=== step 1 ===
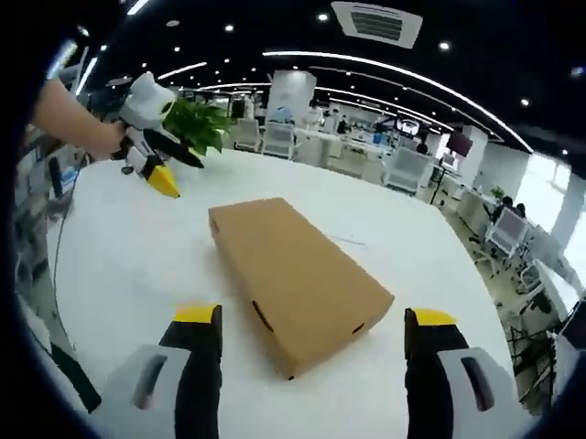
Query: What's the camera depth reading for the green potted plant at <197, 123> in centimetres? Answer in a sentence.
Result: The green potted plant at <197, 123> sits about 52.5 centimeters away.
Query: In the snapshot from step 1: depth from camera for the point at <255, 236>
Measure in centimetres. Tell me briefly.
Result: Maybe 27.5 centimeters.
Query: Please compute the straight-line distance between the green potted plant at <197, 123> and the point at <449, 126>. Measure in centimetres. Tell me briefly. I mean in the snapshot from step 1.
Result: approx 696.2 centimeters
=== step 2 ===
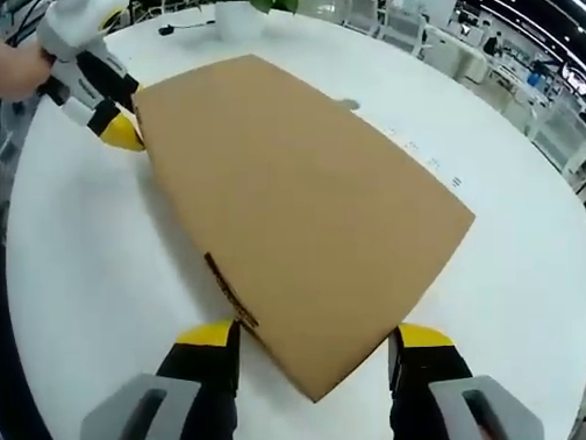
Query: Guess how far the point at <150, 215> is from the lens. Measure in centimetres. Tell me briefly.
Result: Estimated at 22.1 centimeters.
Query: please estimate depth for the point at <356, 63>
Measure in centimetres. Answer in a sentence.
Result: The camera is 51.3 centimeters from the point at <356, 63>.
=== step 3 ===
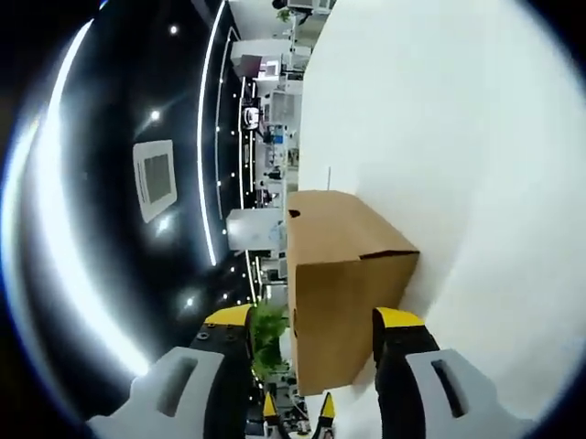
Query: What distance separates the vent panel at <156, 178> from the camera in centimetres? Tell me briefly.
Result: 186.5 centimeters, roughly.
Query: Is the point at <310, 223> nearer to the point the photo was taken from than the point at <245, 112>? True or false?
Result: true
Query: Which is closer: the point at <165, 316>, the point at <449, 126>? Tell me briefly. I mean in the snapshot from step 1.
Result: The point at <165, 316>, by the look of it.
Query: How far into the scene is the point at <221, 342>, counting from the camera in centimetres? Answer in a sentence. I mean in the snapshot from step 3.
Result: It's about 6.7 centimeters away.
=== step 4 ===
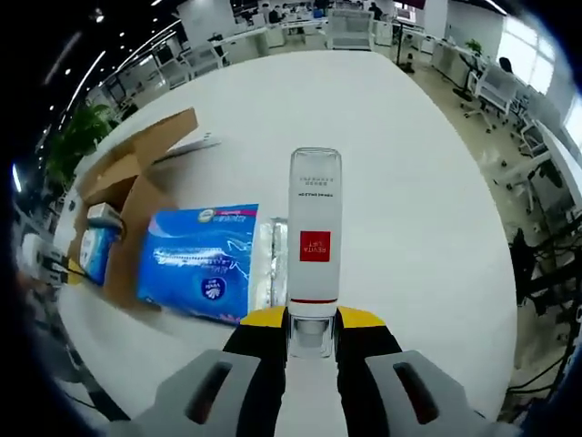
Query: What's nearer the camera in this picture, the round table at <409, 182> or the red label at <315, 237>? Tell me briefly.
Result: The red label.
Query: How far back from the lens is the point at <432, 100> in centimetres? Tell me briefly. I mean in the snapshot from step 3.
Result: Approximately 10.0 centimeters.
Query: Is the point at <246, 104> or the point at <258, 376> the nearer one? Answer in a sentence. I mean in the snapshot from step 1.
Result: The point at <258, 376> is closer to the camera.
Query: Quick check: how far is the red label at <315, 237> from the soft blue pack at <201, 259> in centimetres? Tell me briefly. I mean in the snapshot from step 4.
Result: 9.2 centimeters
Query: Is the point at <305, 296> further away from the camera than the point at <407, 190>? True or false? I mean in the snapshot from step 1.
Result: false
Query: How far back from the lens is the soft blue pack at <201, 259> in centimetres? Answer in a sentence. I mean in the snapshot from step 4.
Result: Its depth is about 12.7 centimeters.
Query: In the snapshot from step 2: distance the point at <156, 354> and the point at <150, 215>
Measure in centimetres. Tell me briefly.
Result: approx 13.5 centimeters
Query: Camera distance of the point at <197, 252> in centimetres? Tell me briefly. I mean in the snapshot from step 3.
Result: Somewhere near 332.2 centimeters.
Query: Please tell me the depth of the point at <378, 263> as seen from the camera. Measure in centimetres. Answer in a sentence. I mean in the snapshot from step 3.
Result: The camera is 13.0 centimeters from the point at <378, 263>.
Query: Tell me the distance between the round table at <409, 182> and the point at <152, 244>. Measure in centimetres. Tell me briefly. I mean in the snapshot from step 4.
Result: ~30.5 centimeters
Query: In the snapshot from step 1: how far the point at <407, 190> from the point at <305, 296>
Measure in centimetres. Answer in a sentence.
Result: That's roughly 243.2 centimeters.
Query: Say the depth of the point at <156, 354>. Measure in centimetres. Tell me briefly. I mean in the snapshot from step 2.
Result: Looks like 15.2 centimeters.
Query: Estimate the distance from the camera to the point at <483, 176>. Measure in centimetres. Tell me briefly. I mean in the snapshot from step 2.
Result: 32.0 centimeters, roughly.
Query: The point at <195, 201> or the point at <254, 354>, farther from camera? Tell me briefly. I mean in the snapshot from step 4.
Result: Farther: the point at <195, 201>
